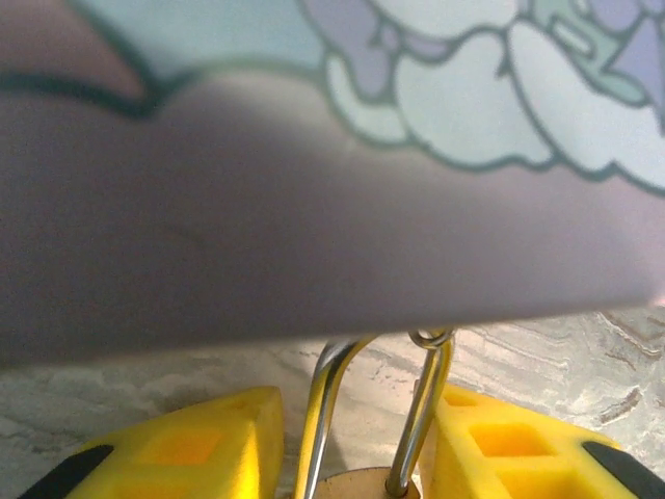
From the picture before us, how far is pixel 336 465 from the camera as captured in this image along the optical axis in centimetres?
9.9

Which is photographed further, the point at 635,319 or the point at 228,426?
the point at 635,319

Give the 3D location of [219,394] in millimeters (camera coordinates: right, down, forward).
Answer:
(-26, 32, 89)

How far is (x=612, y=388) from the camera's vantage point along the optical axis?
14.4 centimetres

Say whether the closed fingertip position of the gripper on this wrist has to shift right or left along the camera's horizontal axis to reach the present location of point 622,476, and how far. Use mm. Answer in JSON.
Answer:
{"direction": "right", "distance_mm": 37}

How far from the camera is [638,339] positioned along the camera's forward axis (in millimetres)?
152

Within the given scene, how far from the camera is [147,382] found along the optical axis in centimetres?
8.3

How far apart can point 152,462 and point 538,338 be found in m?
0.12

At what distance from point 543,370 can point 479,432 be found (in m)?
0.07

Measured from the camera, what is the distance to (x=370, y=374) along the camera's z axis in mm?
104

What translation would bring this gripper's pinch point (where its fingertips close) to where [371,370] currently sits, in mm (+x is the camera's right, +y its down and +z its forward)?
(7, -4, 12)

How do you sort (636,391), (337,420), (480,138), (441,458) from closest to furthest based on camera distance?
(480,138)
(441,458)
(337,420)
(636,391)

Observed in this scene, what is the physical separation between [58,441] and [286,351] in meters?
0.05

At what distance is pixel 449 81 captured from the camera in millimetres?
25

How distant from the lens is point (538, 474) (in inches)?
2.23

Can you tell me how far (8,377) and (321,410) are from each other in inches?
2.27

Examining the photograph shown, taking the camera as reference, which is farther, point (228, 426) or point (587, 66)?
point (228, 426)

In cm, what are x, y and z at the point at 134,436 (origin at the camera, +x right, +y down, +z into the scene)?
(-3.3, 3.0, 6.6)

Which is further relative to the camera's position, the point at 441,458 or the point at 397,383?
the point at 397,383

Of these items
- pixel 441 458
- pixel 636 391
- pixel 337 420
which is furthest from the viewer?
pixel 636 391

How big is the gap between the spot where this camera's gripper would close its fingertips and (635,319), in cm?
12.6

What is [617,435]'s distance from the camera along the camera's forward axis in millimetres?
143

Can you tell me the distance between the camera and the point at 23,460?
7.4cm

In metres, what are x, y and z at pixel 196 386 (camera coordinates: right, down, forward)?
(-0.030, 0.029, 0.087)

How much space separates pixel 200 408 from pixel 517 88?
0.07 m

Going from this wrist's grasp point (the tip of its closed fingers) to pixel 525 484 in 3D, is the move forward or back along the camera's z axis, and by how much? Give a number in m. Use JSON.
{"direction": "back", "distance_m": 0.035}
